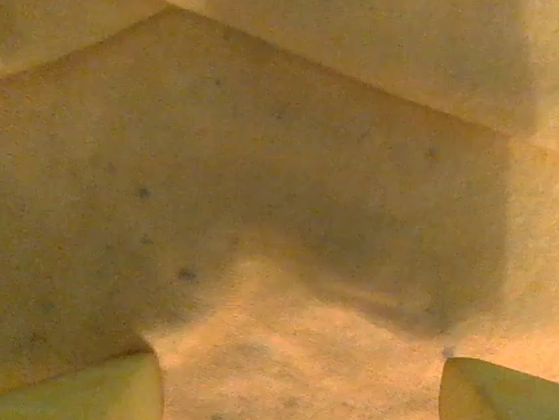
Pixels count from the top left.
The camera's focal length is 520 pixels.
Q: For this image, determine the depth of the surface at (x=389, y=356).
A: Looking through the camera, the surface at (x=389, y=356) is about 9.4 cm away.
Q: Are the camera and the surface at (x=427, y=376) separated by more than 7 cm? (Y/N)
A: Y.
Q: Can you tell how far the surface at (x=178, y=100) is from the camera?
A: Seen from the camera, the surface at (x=178, y=100) lies at a depth of 8.0 cm.
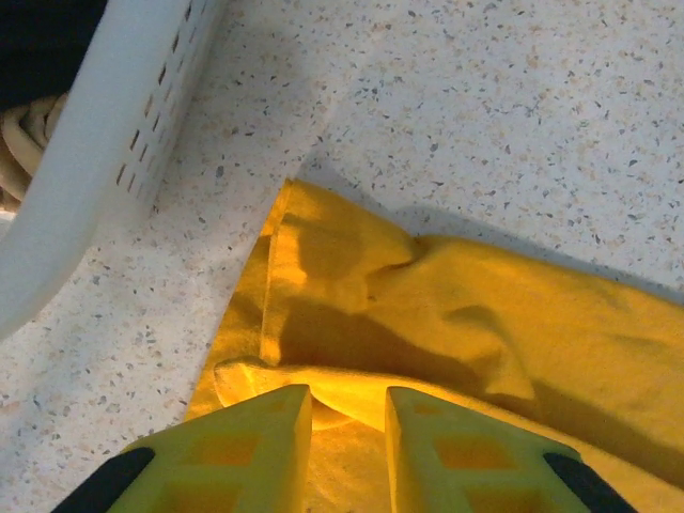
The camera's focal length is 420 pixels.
Q: For this image, determine the depth of the surface at (x=478, y=55).
A: Looking through the camera, the surface at (x=478, y=55) is about 19.2 cm away.
Q: Are the camera and the surface at (x=631, y=208) separated by more than 8.2 cm? (Y/N)
A: Y.
Q: Can you tell how far the surface at (x=484, y=141) is from the camera?
A: Seen from the camera, the surface at (x=484, y=141) lies at a depth of 18.7 cm.
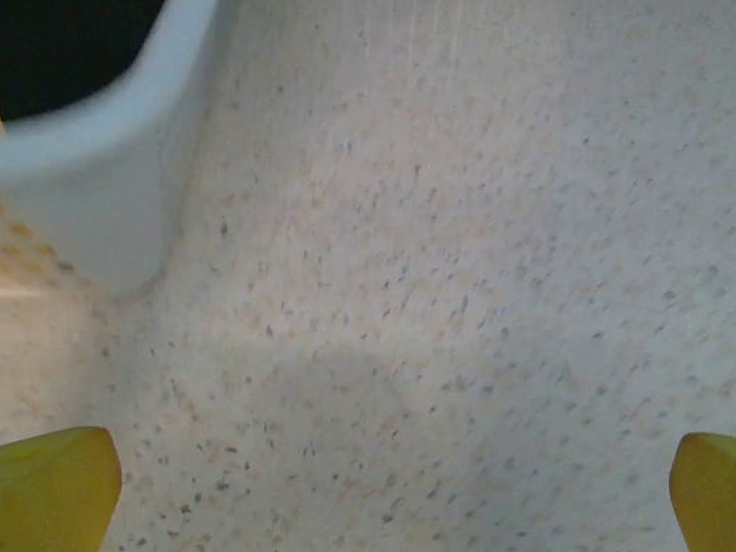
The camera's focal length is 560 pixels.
Q: For this image, determine the depth of the surface at (x=400, y=268).
A: Looking through the camera, the surface at (x=400, y=268) is about 23.1 cm away.
Q: Are the camera and the surface at (x=430, y=256) separated by more than 40 cm? (Y/N)
A: N.
Q: Can you tell how far the surface at (x=630, y=288) is from the camera?
A: Seen from the camera, the surface at (x=630, y=288) lies at a depth of 22.5 cm.
